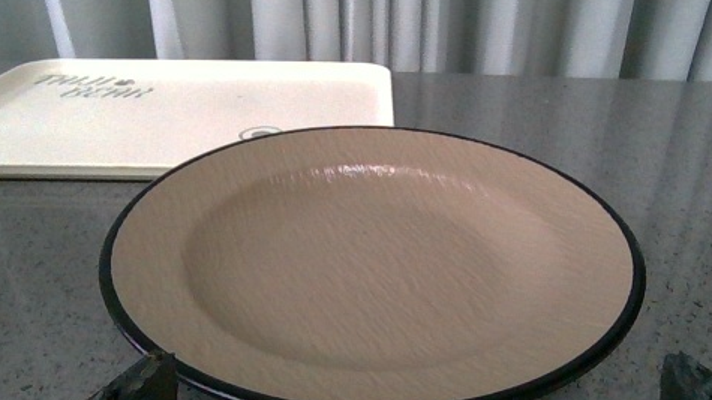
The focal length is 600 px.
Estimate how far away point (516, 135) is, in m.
0.502
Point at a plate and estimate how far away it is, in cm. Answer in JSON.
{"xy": [375, 274], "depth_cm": 28.5}
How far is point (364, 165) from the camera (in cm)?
34.1
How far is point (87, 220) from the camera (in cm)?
36.4
